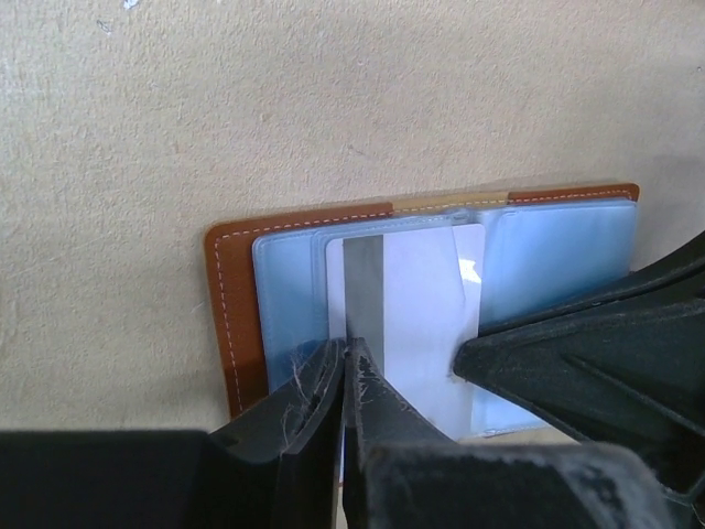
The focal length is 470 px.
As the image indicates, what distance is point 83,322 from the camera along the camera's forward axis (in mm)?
127

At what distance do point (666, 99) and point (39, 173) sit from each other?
0.21 meters

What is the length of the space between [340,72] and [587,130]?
9.9 cm

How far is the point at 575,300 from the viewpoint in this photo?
156 mm

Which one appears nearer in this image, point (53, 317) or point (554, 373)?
point (53, 317)

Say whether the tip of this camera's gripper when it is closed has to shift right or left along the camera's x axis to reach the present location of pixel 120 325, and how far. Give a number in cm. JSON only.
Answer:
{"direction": "left", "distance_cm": 6.1}

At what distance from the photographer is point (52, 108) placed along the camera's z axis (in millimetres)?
110

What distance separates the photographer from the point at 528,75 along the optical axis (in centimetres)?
15.5

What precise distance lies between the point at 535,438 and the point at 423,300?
0.09 m

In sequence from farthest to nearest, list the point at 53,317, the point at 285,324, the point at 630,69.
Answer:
1. the point at 630,69
2. the point at 285,324
3. the point at 53,317

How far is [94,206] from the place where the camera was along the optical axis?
0.12 metres

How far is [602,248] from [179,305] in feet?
0.49

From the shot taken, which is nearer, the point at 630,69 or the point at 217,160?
the point at 217,160

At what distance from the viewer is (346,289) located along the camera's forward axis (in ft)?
0.49

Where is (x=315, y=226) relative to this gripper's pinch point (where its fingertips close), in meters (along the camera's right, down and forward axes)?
(-0.008, -0.038, -0.007)

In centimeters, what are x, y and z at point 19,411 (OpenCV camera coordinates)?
(-8.9, 3.9, 12.8)

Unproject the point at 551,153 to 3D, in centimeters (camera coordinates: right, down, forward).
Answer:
(7.2, -4.0, 16.8)

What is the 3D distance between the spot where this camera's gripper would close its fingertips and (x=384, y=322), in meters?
0.02

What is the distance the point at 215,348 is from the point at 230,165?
0.179 ft

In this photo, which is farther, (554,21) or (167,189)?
(554,21)

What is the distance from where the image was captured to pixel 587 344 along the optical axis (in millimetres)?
147

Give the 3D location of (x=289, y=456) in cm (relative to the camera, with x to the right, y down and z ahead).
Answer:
(-0.8, 2.3, 5.7)

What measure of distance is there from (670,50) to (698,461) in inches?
5.76

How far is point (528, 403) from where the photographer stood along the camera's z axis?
6.22 inches

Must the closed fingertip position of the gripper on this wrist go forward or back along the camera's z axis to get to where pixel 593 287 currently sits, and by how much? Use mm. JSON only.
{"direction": "forward", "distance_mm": 31}

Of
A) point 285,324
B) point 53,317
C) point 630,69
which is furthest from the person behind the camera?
point 630,69

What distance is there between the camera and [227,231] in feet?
0.44
